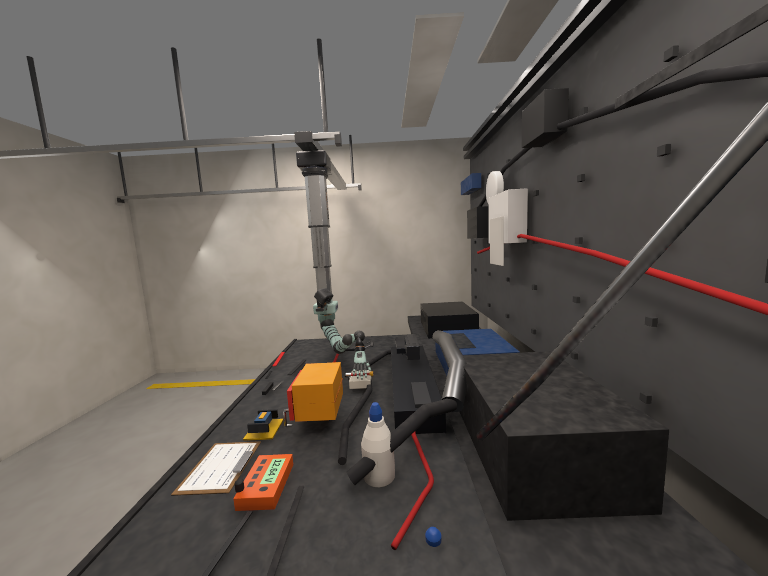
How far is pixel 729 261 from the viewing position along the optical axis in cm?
95.4

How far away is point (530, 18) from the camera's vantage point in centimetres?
182.9

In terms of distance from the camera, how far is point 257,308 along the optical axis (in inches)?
170.51

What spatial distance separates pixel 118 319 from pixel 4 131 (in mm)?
2126

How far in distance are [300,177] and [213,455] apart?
3.514 meters

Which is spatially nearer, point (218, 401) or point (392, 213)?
point (218, 401)

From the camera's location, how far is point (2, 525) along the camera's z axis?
2014 mm

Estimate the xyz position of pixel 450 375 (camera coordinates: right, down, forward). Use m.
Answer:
(0.317, 0.417, 1.470)

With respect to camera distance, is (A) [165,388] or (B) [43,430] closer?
(B) [43,430]

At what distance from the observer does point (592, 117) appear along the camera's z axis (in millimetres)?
1415

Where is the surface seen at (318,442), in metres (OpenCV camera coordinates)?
(-0.303, 0.714, 1.425)

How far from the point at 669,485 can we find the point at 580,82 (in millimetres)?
2123

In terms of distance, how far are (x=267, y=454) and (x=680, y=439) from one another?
5.383 ft

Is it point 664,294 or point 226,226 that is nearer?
point 664,294

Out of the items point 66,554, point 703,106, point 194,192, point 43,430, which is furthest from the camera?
point 194,192

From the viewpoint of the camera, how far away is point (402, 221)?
4.150 metres

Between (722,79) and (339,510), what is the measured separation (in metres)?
1.770

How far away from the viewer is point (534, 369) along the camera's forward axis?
1.431m

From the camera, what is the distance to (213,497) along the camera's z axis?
44.74 inches

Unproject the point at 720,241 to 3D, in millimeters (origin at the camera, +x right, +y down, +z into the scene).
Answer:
(1067, -147, 977)

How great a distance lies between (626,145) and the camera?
52.41 inches

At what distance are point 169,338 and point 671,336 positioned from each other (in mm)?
5289

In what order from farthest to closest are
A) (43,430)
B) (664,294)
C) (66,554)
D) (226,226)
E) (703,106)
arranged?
(226,226) → (43,430) → (66,554) → (664,294) → (703,106)
